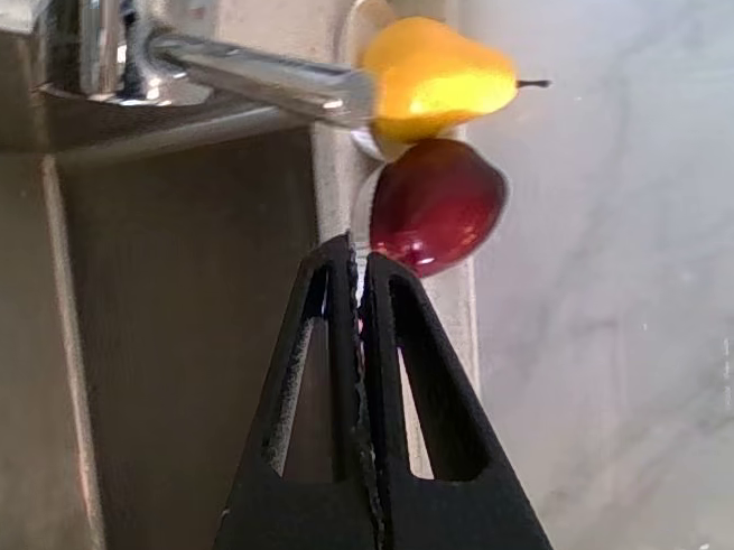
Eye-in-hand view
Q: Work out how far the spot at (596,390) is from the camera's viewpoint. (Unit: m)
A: 0.543m.
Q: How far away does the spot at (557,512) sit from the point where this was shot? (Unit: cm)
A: 56.2cm.
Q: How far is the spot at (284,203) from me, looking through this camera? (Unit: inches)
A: 18.4in.
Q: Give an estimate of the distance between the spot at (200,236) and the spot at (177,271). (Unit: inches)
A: 1.2in.
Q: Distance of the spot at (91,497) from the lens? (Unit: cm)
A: 53.8cm.
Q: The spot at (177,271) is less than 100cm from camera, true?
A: Yes.
